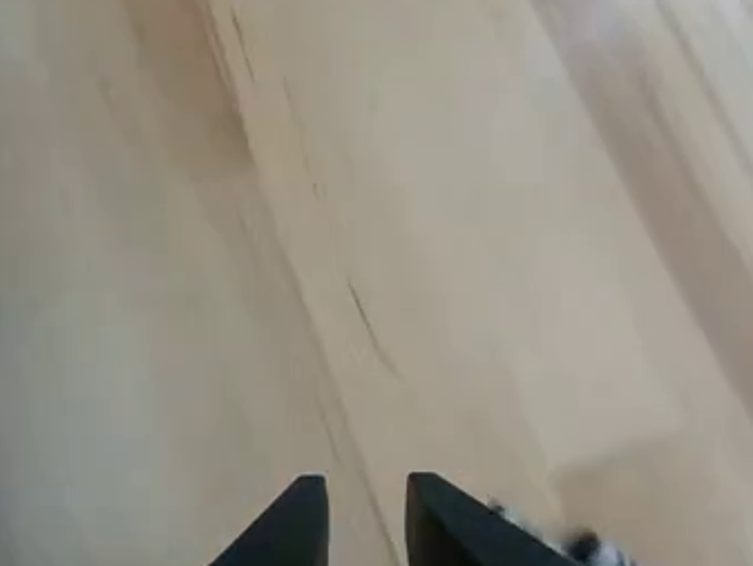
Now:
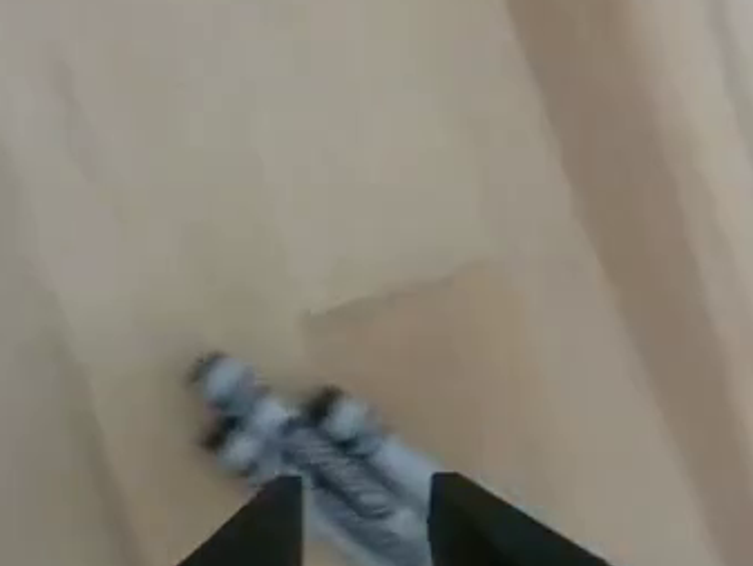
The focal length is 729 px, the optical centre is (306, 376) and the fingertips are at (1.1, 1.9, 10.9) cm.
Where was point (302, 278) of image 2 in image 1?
[542, 443]
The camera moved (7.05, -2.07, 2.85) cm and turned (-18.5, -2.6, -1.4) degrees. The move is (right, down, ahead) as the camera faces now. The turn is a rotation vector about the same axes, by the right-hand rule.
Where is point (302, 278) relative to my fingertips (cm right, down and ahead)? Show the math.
Same point in image 1: (542, 443)
Lens distortion: small
Without the rotation = (542, 443) rotated by (18.5, 2.6, 1.4) degrees = (586, 210)
Parallax in x = 586 - 302 = 284 px
Pixels from centre = 586 - 306 = 280 px
Depth = (focal length · move right - pixels from centre · move ahead) / parallax = (729 · 7.05 - 280 · 2.85) / 284 = (5139.45 - 798) / 284 = 4341.45 / 284 = 15.3 cm
Right of the camera = (x - centre x) · depth / focal length = (302 - 306) · 15.3 / 729 = -0.1 cm
Down from the camera = (y - centre y) · depth / focal length = (278 - 376) · 15.3 / 729 = -2.1 cm
Offset = (right, down, depth) - fingertips = (-0.1, -2.1, 15.3) - (1.1, 1.9, 10.9) = (-1.2, -4.0, 4.4) cm
Between the fingers? no
